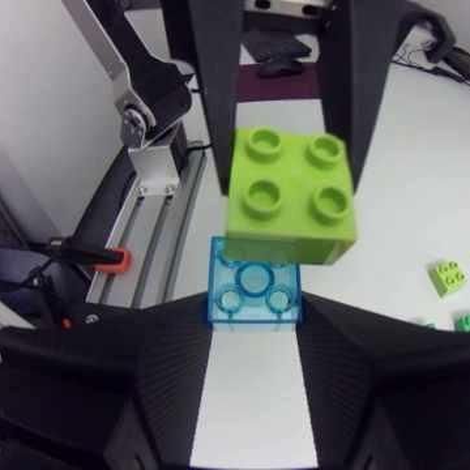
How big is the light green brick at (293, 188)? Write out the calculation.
True size ≈ 3.4 cm
Opposite edges: (289, 261), (296, 135)
Size in the image = √((296 − 289)² + (261 − 135)²) = 126 px
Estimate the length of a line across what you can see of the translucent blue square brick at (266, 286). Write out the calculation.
True size ≈ 3.2 cm
Opposite edges: (210, 283), (299, 288)
Size in the image = √((299 − 210)² + (288 − 283)²) = 89 px
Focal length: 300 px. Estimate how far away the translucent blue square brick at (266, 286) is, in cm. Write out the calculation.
Distance from the camera = focal length × true size / size in the image = 300 × 3.2 / 89 = 10.8 cm
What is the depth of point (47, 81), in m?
0.980
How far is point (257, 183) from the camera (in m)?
0.068
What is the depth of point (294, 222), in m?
0.068
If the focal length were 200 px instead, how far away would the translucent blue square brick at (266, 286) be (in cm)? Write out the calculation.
Distance from the camera = focal length × true size / size in the image = 200 × 3.2 / 89 = 7.2 cm
